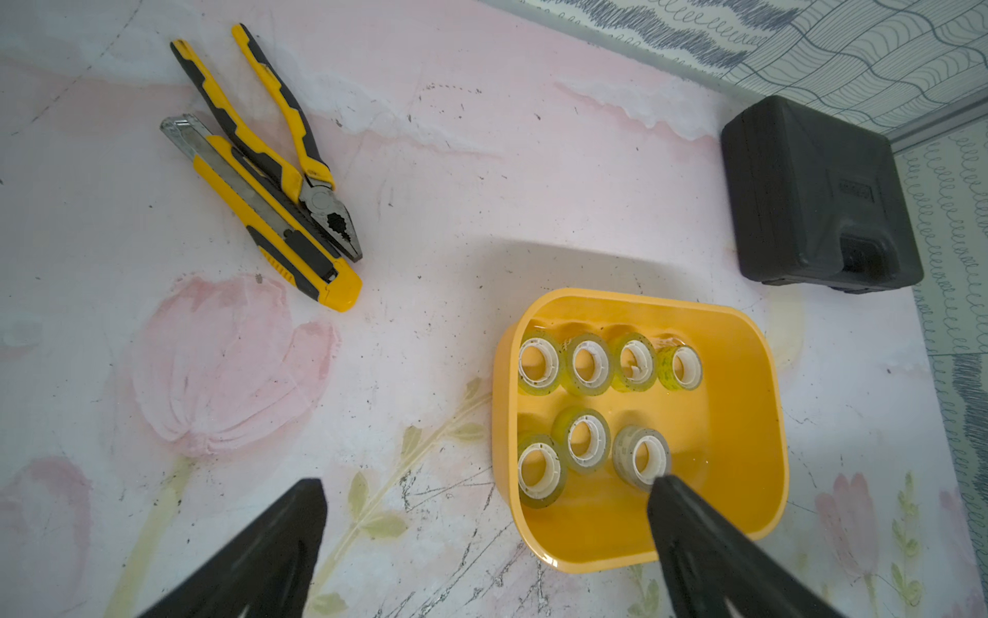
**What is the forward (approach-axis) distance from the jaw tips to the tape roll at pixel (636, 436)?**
around 15.0 centimetres

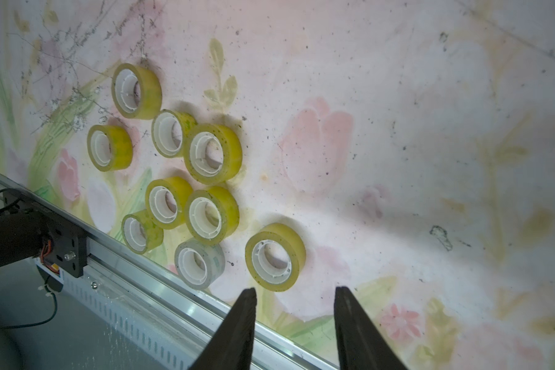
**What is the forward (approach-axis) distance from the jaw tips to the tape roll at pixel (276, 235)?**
around 6.4 centimetres

